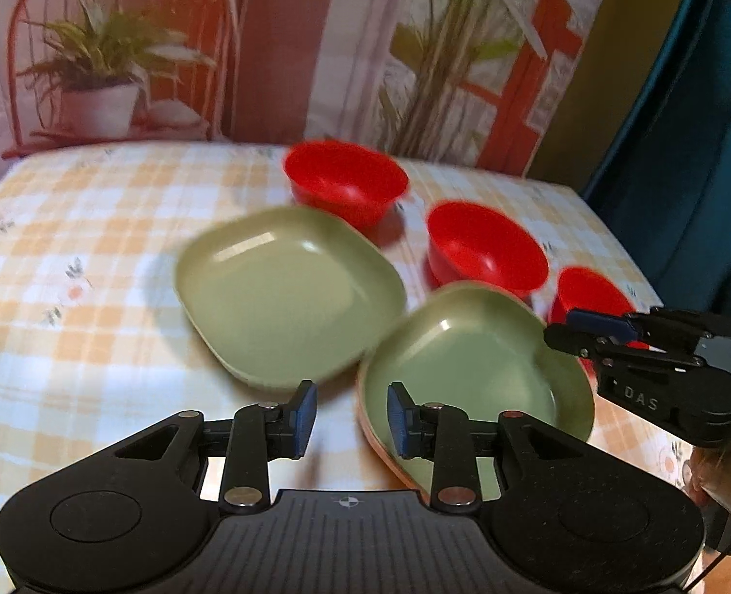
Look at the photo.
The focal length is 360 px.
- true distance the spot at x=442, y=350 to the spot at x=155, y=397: 6.6in.
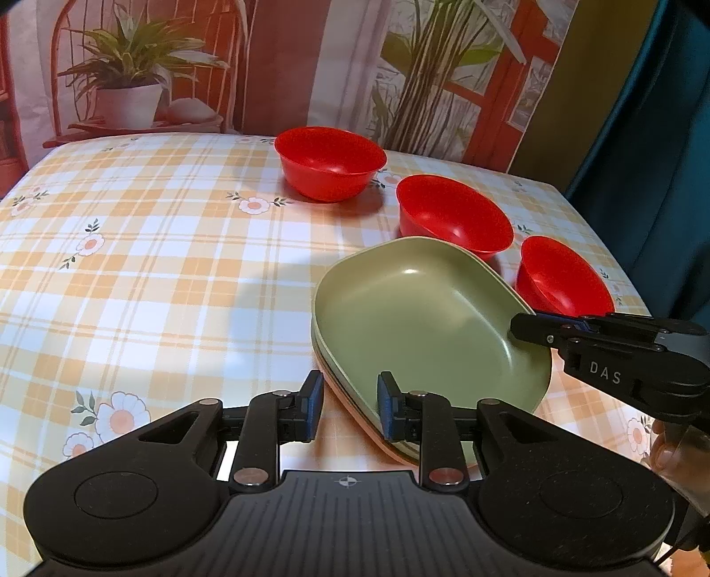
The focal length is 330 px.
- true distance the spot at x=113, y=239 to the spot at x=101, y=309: 3.1in.
